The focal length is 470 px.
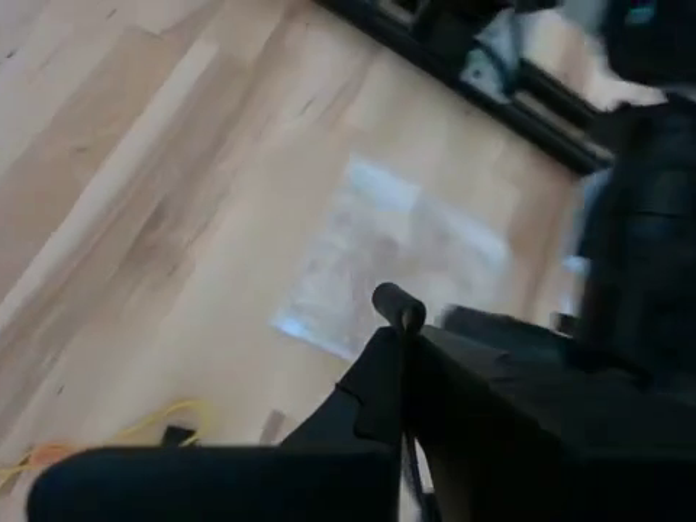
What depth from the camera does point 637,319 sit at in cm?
19.9

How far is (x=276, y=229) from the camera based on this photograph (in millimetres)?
353

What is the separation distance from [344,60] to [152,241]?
0.229 m

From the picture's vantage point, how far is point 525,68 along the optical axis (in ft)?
1.512

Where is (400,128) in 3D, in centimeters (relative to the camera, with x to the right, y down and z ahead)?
(4.7, -11.7, 41.6)

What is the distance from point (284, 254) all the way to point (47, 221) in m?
0.156

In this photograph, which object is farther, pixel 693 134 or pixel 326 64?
pixel 326 64

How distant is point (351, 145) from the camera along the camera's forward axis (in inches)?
15.52

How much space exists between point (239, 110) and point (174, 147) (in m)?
0.060

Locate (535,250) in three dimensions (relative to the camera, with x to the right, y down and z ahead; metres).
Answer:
(0.174, -0.010, 0.433)

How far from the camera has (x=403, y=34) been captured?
1.383ft

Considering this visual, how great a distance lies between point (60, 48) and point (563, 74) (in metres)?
0.470

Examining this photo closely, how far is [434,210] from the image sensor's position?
405 millimetres

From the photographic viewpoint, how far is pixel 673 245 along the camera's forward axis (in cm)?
19.8

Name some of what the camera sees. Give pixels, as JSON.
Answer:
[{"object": "small black rubber band", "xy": [396, 303]}]

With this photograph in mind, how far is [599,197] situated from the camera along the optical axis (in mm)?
230

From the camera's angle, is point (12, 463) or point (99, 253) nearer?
point (12, 463)

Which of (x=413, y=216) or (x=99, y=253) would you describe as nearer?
(x=99, y=253)
